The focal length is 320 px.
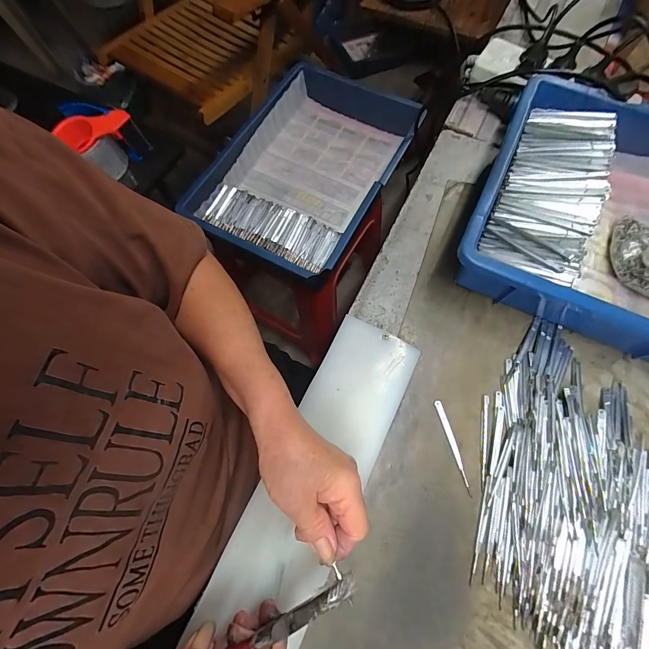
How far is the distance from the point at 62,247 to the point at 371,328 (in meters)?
0.28

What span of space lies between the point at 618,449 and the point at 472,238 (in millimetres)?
244

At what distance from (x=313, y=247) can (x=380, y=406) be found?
0.30 metres

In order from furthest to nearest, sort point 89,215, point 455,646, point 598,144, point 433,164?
point 433,164 → point 598,144 → point 455,646 → point 89,215

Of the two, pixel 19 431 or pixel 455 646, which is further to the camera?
pixel 455 646

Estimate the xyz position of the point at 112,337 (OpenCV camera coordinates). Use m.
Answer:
(-0.127, 0.008, 0.192)

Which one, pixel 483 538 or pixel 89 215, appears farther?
pixel 483 538

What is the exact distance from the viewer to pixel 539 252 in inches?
12.26

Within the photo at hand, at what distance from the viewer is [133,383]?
0.666 ft

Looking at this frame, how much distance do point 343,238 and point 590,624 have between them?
1.616 ft

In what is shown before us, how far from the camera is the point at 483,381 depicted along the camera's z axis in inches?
13.60

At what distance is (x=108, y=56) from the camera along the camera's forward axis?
3.039 ft

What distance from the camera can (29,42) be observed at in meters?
1.09

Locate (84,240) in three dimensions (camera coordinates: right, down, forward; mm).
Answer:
(-142, -50, 189)

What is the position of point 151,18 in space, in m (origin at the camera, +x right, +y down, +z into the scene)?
(-0.484, -0.858, 0.896)

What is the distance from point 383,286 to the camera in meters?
0.39

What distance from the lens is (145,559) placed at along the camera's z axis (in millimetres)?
219

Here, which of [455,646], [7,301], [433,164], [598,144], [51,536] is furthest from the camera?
[433,164]

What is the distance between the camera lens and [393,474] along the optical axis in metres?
0.32

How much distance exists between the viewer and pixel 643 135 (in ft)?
1.23

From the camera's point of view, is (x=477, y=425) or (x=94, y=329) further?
(x=477, y=425)

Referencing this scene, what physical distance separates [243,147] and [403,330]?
0.46 metres

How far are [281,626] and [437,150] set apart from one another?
0.53 m
